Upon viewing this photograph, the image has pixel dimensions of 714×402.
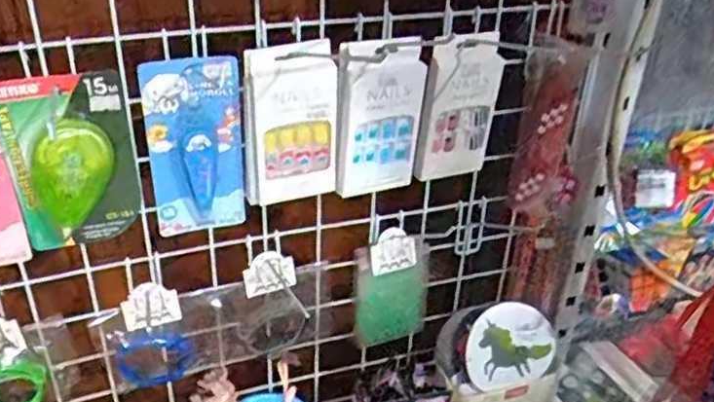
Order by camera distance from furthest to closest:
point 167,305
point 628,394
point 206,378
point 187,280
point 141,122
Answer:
1. point 628,394
2. point 187,280
3. point 206,378
4. point 167,305
5. point 141,122

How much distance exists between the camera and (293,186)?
0.568m

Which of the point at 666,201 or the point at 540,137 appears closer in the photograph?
the point at 540,137

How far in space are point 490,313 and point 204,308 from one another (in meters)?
0.298

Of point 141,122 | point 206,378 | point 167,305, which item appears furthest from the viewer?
point 206,378

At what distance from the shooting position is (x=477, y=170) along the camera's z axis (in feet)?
2.145

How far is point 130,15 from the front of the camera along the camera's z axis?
621 mm

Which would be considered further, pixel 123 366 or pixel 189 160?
pixel 123 366

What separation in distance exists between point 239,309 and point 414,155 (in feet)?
0.766

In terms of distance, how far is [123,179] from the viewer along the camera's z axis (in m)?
0.533

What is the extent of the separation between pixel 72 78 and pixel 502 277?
0.494 meters

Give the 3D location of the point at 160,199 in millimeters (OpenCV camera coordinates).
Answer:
(-164, -2, 548)

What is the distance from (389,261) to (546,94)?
22.0 centimetres

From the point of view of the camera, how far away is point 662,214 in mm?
871

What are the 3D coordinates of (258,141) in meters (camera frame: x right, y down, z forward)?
(-0.079, -0.048, 0.530)

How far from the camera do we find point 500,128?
2.071 ft

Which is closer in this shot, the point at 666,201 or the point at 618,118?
the point at 618,118

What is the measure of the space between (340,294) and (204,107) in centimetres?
25.6

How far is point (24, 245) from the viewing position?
52.2 centimetres

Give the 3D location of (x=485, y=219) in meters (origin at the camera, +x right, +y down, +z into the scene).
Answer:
(0.134, 0.019, 0.691)

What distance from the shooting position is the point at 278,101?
20.03 inches

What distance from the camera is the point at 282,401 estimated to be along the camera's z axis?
2.309ft

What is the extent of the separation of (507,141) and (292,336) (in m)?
0.289
